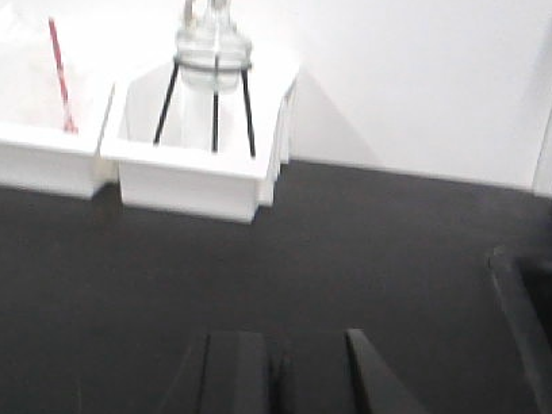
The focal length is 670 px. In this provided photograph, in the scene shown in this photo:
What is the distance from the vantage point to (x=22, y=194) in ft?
2.06

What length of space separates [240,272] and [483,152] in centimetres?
40.3

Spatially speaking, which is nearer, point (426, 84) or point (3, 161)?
point (3, 161)

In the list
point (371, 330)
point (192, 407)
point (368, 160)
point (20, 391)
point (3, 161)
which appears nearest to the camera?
point (192, 407)

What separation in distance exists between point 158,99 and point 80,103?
0.11 m

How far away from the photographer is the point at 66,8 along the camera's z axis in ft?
2.64

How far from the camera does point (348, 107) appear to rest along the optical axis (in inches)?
31.98

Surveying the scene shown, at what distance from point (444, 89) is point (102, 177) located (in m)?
0.41

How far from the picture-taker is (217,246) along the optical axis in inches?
23.07

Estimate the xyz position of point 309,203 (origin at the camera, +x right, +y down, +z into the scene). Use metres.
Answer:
(0.035, -0.004, 0.699)

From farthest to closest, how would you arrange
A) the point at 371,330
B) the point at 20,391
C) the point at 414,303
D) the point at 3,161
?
1. the point at 3,161
2. the point at 414,303
3. the point at 371,330
4. the point at 20,391

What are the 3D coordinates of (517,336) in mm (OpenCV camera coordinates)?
(182, 97, 507)

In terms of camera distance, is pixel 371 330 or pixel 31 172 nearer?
pixel 371 330

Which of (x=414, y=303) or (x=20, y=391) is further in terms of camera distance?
(x=414, y=303)

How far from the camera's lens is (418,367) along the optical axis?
45.9 centimetres

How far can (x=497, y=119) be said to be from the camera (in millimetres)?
796

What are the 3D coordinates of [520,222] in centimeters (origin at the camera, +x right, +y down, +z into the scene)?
(25.9, 1.6, 71.2)

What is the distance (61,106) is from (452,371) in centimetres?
51.4

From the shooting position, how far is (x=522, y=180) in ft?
2.69

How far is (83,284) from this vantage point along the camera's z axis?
1.652 ft

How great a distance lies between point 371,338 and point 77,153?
324 millimetres

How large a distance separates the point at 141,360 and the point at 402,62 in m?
0.50

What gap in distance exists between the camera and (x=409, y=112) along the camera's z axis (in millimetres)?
806
